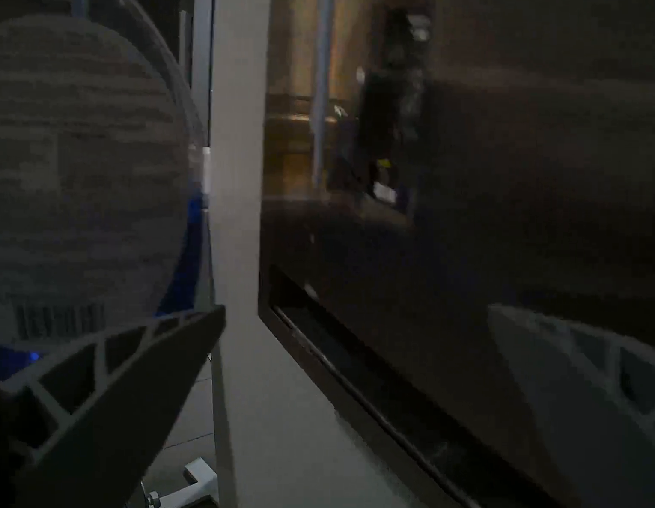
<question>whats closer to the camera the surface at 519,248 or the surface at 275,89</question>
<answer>surface at 519,248</answer>
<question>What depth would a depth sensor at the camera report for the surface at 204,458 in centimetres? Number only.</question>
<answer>138.6</answer>
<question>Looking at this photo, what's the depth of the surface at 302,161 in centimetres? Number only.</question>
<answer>22.5</answer>
